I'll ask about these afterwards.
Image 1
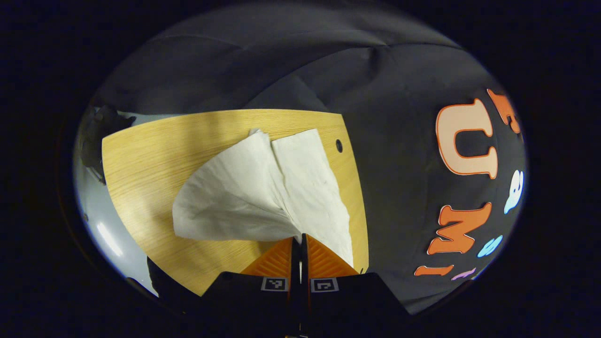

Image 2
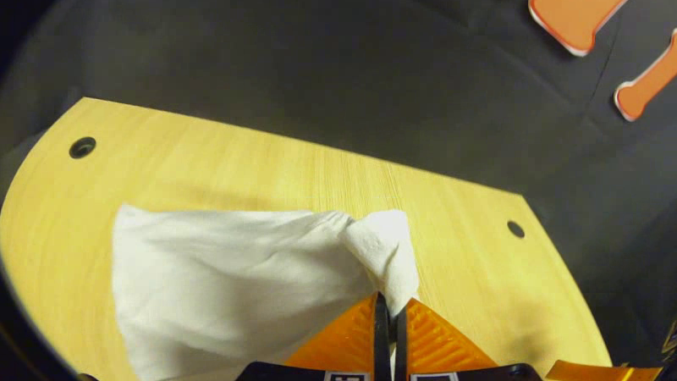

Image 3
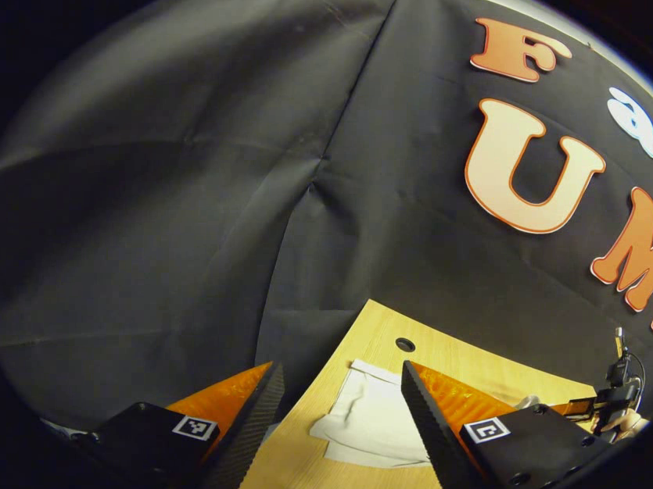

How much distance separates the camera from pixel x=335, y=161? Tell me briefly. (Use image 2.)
I'd say 47.0cm.

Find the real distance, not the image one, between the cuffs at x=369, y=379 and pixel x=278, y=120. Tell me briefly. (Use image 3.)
Looks like 57.9cm.

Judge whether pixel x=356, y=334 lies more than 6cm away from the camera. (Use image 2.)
yes

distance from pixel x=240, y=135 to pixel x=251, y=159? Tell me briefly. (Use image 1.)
Looks like 5.5cm.

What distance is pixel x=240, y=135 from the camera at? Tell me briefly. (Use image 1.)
Pixel x=240, y=135 sits about 23.9cm away.

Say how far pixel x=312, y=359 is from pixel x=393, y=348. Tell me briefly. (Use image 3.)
I get 24.1cm.

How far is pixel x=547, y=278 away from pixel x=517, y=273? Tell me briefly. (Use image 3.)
Best guess: 8.9cm.

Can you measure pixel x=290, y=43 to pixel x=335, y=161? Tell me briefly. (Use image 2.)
About 24.1cm.

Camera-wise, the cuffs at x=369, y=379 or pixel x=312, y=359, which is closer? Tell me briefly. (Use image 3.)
The cuffs at x=369, y=379 is the nearer one.

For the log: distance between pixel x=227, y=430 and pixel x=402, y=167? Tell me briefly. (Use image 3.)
Just about 55.9cm.

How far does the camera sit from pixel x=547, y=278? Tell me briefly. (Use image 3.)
Maybe 42.6cm.

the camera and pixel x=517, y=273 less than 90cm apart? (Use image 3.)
yes

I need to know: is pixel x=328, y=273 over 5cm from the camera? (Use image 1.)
yes

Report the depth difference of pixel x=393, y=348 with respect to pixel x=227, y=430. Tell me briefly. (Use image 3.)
By about 45.9cm.

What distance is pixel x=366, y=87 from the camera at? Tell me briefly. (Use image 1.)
Estimated at 46.7cm.

